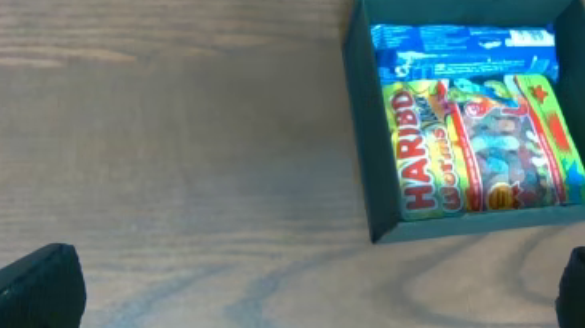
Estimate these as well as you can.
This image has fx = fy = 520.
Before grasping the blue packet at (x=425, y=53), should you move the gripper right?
Yes

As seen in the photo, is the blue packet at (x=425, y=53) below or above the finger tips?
Above

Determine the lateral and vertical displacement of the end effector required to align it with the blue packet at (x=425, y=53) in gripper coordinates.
94 millimeters right, 98 millimeters down

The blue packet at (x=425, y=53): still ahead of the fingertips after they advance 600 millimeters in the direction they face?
No

